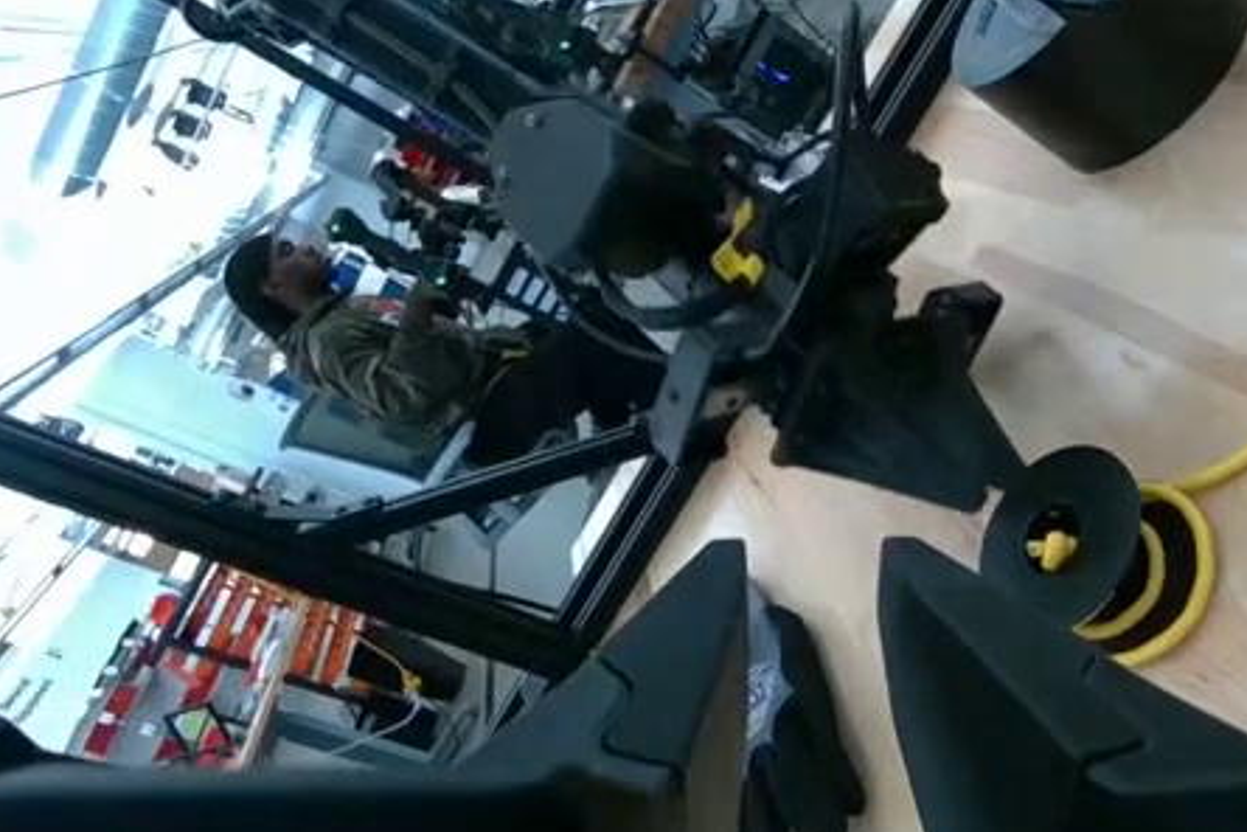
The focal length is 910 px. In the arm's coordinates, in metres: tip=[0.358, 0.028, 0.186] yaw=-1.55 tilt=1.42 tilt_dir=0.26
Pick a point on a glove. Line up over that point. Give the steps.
Glove: at (801, 785)
Where the gripper would land: right of the picture
Gap right in the picture ≈ -0.204 m
Gap up in the picture ≈ 0.128 m
Picture right, in the arm's axes = (cos(yaw), sin(yaw)) = (cos(-1.55), sin(-1.55)) = (0.021, -1.000)
Picture up, in the arm's axes = (-sin(yaw), cos(yaw)) = (1.000, 0.021)
Move = gap right × picture right + gap up × picture up = -0.204 × (0.021, -1.000) + 0.128 × (1.000, 0.021) = (0.124, 0.207) m
Goal = tip + move = (0.358, 0.028) + (0.124, 0.207) = (0.482, 0.235) m
Distance to move = √(0.124² + 0.207²) = 0.241 m
Lined up already (within 0.02 m)? 0.241 ≥ 0.02, so no
